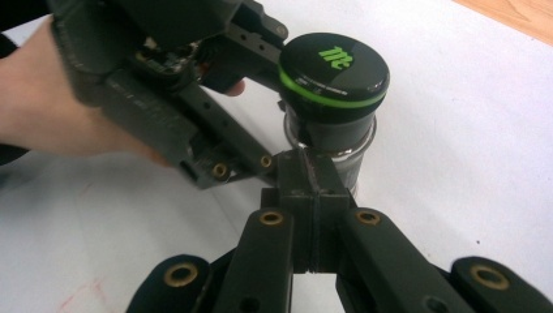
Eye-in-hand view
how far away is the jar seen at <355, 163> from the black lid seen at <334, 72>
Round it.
It comes to 4 centimetres.
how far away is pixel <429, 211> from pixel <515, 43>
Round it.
It comes to 18 centimetres.
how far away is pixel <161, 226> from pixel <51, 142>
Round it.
It comes to 9 centimetres.
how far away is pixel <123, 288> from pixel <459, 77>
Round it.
It comes to 29 centimetres.
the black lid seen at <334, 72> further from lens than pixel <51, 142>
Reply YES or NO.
NO.
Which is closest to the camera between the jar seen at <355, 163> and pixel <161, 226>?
Pretty sure it's the jar seen at <355, 163>.
